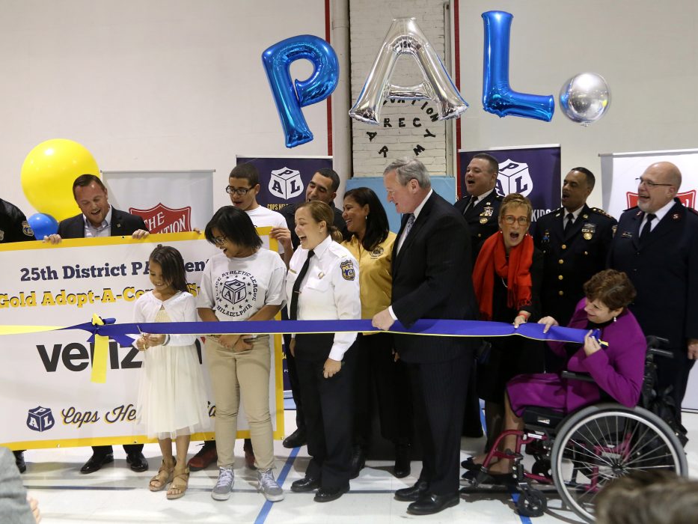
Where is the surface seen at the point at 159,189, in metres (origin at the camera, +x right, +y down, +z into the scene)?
(-1.71, -0.65, 6.44)

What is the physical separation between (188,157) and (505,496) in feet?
17.5

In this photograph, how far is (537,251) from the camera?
4207 millimetres

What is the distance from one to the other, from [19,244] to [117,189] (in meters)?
2.19

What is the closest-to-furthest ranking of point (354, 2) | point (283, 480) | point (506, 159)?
1. point (283, 480)
2. point (506, 159)
3. point (354, 2)

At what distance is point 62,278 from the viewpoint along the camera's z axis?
170 inches

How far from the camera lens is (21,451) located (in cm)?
450

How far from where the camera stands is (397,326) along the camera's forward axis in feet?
12.2

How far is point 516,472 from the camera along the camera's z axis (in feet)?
12.2

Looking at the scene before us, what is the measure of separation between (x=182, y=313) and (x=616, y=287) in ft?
7.71

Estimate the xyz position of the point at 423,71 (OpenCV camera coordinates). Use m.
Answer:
(0.50, -1.29, 4.85)

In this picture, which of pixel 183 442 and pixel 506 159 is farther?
pixel 506 159

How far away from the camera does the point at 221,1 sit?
7.82 metres

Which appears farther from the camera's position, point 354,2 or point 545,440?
point 354,2

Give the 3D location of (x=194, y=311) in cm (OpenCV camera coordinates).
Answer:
(-90, 28, 415)

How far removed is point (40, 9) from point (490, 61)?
561 cm

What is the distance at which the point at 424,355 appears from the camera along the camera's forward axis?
372cm

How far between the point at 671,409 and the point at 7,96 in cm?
743

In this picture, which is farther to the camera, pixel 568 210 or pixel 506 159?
pixel 506 159

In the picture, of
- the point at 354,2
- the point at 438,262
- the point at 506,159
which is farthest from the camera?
the point at 354,2

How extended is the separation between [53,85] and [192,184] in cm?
273

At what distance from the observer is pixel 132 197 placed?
21.1ft

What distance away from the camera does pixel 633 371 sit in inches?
136
